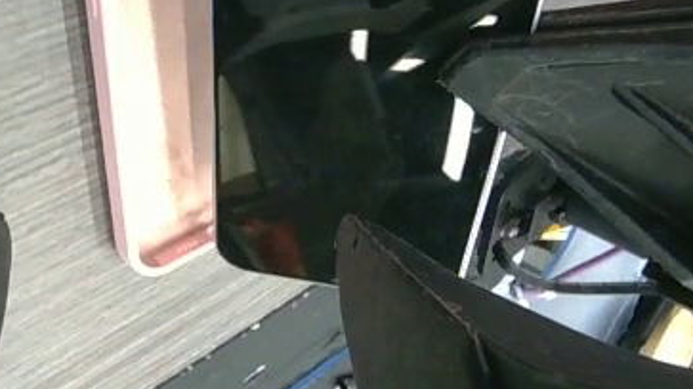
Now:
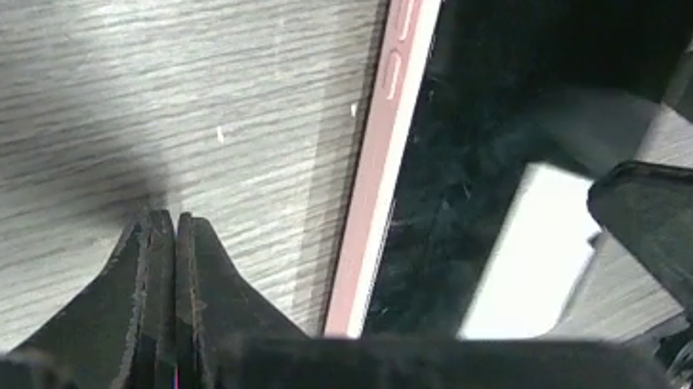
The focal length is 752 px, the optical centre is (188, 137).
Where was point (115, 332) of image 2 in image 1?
on the gripper
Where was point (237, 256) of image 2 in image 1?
[33, 110]
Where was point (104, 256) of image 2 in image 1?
out of view
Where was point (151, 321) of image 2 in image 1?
on the gripper
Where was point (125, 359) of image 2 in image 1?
on the gripper
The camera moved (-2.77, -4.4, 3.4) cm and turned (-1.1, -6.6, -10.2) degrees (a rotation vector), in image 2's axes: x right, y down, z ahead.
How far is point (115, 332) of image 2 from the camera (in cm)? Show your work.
Same point in image 1: it moves with the camera, so can't triangulate
Depth ≈ 8.4 cm
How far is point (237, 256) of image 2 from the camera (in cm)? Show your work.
Same point in image 1: (33, 110)
Lens distortion: small
With the camera's turn undone = (33, 110) rotated by (1.1, 6.6, 10.2) degrees = (129, 77)
Shift in y = 77 − 256 = -179 px
Pixels from centre = 77 − 137 = -60 px
Depth = (focal length × move down − pixels from centre × move ahead) / shift = (752 × (-4.4) − (-60) × 3.4) / (-179) = (-3308.8 − (-204)) / (-179) = -3104.8 / (-179) = 17.3 cm
